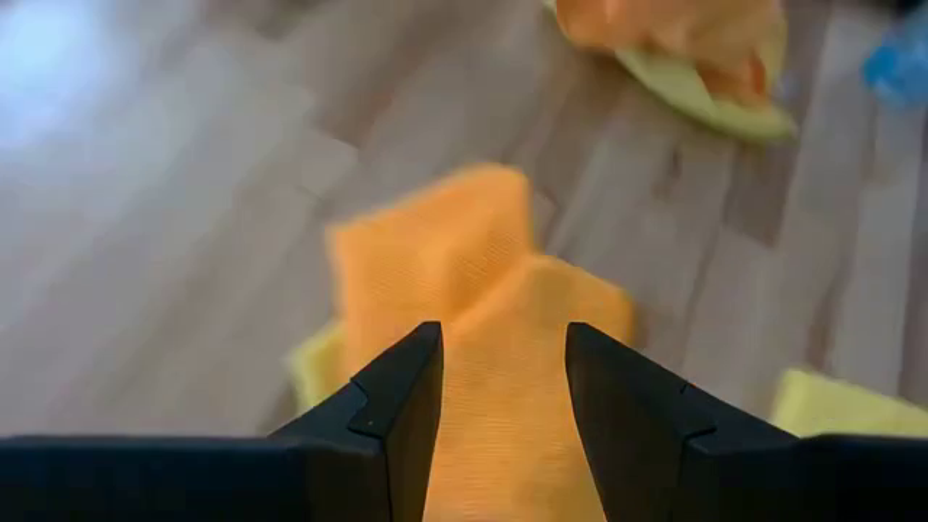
Question: How much approach distance remains between the fingertips and the yellow microfiber towel seen at (x=822, y=405)?
Answer: about 3.8 inches

Question: How far are the fingers' ends from the orange towel seen at (x=437, y=260)?
Answer: about 4.1 inches

Question: by how far is the yellow microfiber towel seen at (x=822, y=405) above or below the gripper axis in the wrist cam image
Answer: down by 3.5 inches

Question: hmm, the yellow microfiber towel seen at (x=822, y=405)... left of my hand or right?
Answer: right

